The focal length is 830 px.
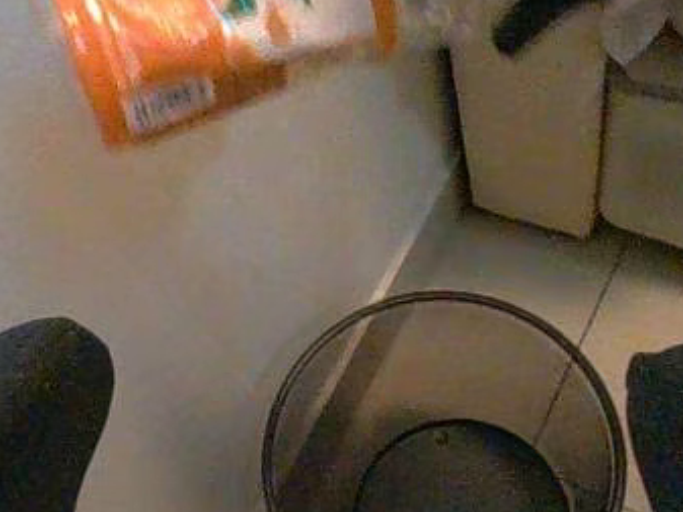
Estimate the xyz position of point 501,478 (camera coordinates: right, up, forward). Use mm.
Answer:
(152, -213, 783)

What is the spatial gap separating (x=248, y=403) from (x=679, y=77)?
40.7 centimetres

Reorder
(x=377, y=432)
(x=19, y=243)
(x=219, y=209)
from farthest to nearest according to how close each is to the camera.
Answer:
(x=377, y=432) > (x=219, y=209) > (x=19, y=243)

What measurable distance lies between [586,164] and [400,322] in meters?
0.23

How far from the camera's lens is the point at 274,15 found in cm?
24.3

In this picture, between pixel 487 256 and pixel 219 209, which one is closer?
pixel 219 209

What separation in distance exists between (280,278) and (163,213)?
0.564 ft

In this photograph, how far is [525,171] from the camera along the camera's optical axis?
0.84 metres

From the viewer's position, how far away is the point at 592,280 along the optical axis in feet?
2.84

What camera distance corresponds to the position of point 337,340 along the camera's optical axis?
70.7 centimetres

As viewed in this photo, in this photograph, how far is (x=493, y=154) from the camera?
2.761 ft

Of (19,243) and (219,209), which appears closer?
(19,243)

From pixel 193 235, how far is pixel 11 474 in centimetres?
41.7

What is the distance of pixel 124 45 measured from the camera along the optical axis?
9.03 inches

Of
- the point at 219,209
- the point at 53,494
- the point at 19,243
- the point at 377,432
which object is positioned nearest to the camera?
the point at 53,494

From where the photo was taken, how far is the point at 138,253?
0.44 metres

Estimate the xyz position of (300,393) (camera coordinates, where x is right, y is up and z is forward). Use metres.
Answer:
(-0.034, -0.115, 0.679)

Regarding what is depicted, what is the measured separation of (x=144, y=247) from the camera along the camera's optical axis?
44.1 centimetres

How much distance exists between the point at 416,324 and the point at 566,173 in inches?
8.45

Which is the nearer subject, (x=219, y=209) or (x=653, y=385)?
(x=653, y=385)

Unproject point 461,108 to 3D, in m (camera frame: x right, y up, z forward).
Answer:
(0.113, 0.140, 0.804)

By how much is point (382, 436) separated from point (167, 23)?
0.64 m

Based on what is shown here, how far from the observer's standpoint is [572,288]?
865 millimetres
